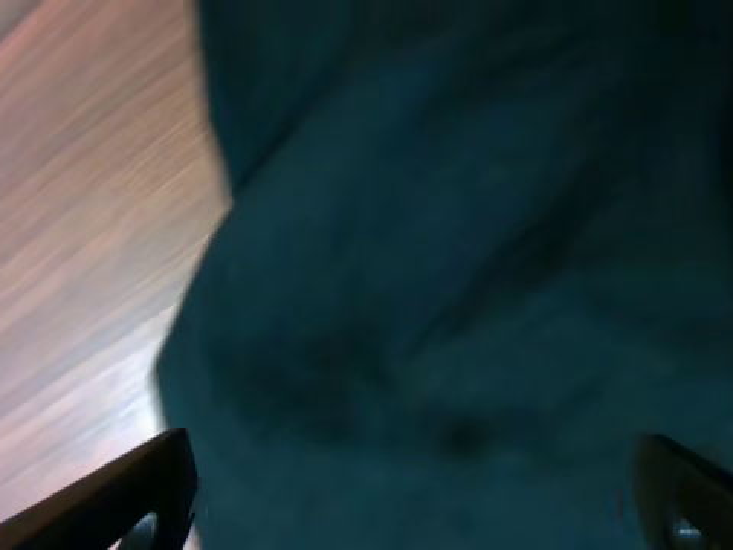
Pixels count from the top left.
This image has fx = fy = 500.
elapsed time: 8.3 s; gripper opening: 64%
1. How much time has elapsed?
8.3 s
2. How far does the hand have to reach forward to get level with the clothes seen at <519, 260>? A rough figure will do. Tell me briefly.
That'd be 0.14 meters.
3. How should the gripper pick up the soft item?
Pinch a fold or edge and lift gently.
4. Sideways move to line up with the clothes seen at <519, 260>, please. A rough figure will do. Tell me briefly.
For the clothes seen at <519, 260>: 0.04 meters right.
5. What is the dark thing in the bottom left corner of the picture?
It is one of the gripper's fingers.
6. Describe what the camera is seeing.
A dark teal piece of fabric fills most of the view, with soft folds and shadows across it. It lies on a light brown wood-grain surface that shows at the left. Two dark gripper fingers poke in at the bottom corners, and the picture is rather blurry.
